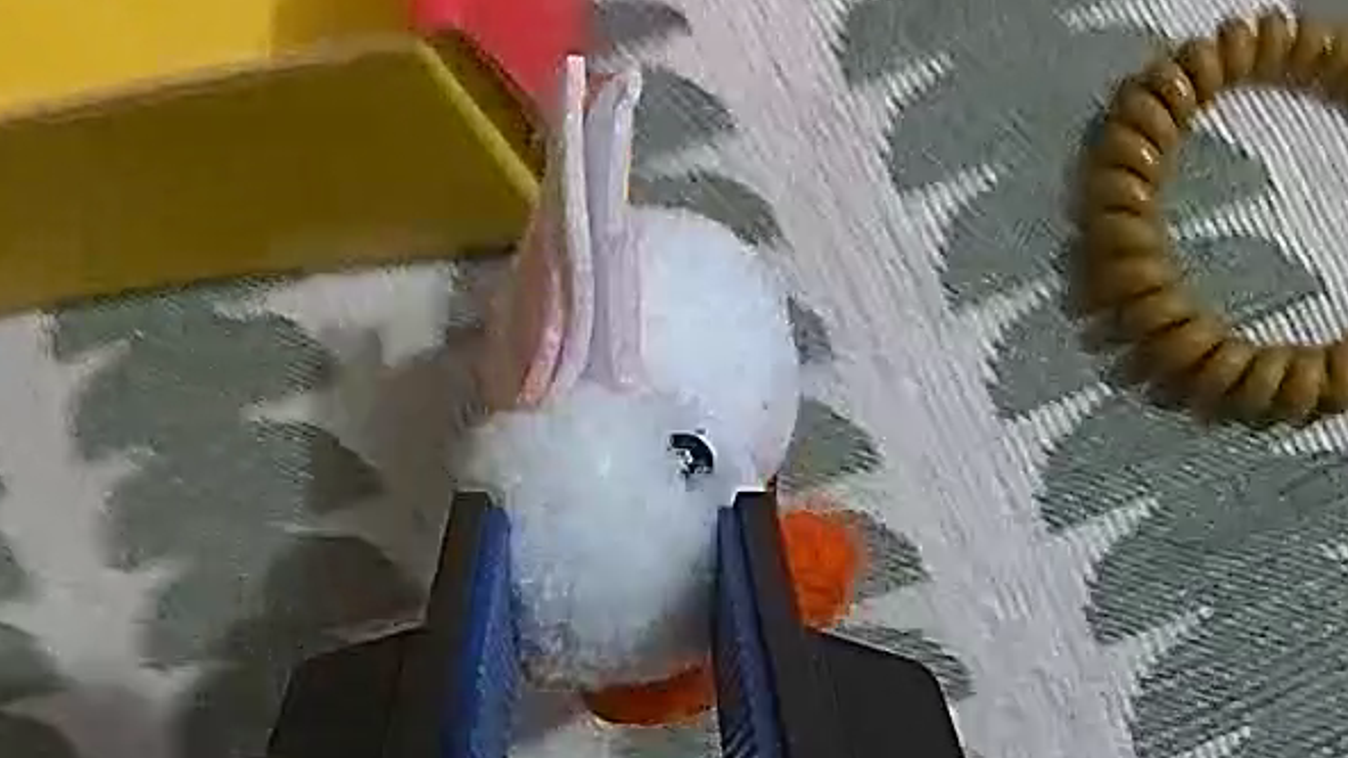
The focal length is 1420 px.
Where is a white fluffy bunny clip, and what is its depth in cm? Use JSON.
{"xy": [636, 333], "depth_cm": 12.7}
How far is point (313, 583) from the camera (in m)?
0.188
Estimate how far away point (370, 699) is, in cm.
9.1
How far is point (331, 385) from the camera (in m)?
0.193
